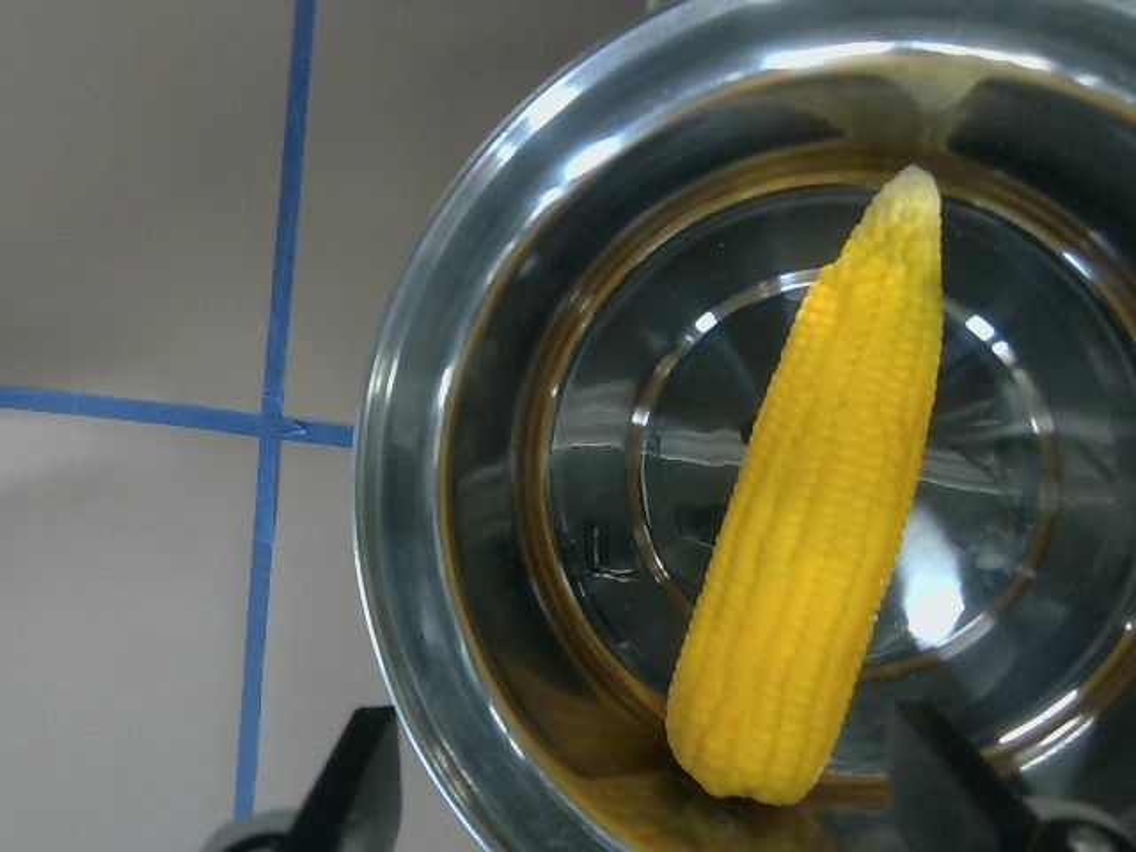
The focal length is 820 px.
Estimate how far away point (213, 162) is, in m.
0.363
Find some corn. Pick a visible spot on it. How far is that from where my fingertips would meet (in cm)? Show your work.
Where the fingertips would meet: pixel (636, 723), depth ≈ 16.0 cm
Corn: pixel (806, 545), depth ≈ 21.3 cm
Ahead = object depth - fingertip depth = 21.3 - 16.0 = 5.3 cm
Right of the fingertips ≈ 4.8 cm
Down from the fingertips ≈ -2.7 cm
Distance = sqrt(ahead^2 + right^2 + down^2) = sqrt(5.3^2 + 4.8^2 + (-2.7)^2) = 7.6 cm
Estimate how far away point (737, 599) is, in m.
0.219
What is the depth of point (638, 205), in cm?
22.3
